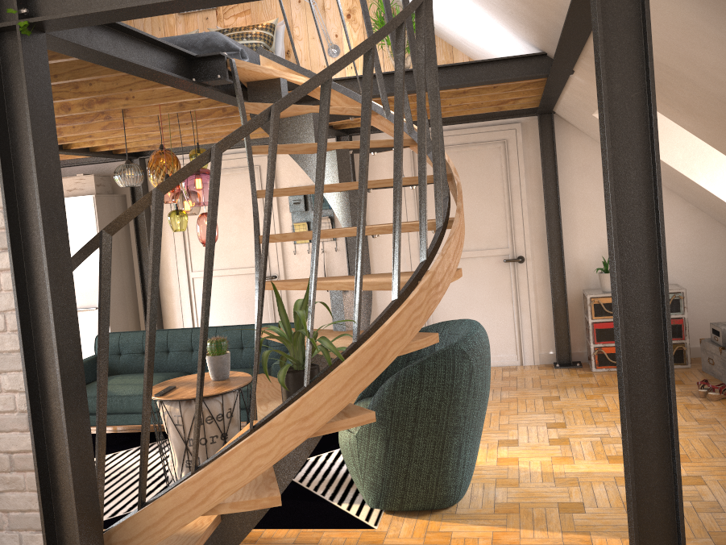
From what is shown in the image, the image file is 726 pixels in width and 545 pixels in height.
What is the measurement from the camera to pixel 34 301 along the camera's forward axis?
244 cm

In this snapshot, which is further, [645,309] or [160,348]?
[160,348]

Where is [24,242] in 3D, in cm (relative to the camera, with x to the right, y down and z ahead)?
(-114, -10, 242)

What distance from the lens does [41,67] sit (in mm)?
2377

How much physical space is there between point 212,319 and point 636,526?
592 cm

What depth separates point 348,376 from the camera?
2667 millimetres

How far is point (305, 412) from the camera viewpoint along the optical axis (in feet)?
8.56

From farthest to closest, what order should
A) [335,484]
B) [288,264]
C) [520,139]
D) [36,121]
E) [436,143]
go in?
[288,264] → [520,139] → [335,484] → [436,143] → [36,121]

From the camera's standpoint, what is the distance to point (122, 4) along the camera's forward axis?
2199 mm

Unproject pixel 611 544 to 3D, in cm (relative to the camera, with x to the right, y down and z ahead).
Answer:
(115, 126, 335)

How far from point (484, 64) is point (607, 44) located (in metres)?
2.52

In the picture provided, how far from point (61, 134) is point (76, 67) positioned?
2.18 meters

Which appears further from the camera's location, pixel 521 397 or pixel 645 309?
pixel 521 397

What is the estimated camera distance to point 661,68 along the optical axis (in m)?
3.06

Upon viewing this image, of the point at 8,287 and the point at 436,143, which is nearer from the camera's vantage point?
the point at 8,287

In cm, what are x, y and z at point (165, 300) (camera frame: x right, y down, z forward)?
(-208, 29, 758)

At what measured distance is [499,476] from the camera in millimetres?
4275

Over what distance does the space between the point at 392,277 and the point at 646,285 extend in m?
1.36

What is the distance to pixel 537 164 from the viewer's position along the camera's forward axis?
261 inches

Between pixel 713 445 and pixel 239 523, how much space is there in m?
3.00

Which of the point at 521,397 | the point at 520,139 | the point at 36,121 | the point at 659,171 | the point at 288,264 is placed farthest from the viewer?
the point at 288,264

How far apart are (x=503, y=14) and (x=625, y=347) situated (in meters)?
2.60

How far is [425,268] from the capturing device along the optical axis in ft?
9.91
